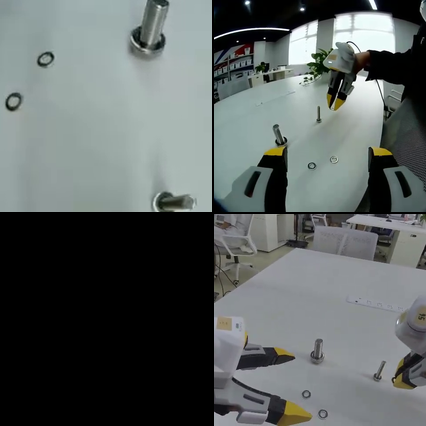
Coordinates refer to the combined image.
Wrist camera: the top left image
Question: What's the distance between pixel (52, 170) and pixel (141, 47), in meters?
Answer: 0.141 m.

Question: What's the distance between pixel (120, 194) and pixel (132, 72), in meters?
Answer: 0.116 m.

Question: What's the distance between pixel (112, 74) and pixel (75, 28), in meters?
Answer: 0.077 m.

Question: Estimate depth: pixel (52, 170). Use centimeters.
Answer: 17.9 cm.

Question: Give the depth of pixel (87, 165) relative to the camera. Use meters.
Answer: 0.181 m.

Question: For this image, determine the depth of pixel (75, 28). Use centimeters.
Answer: 24.6 cm.

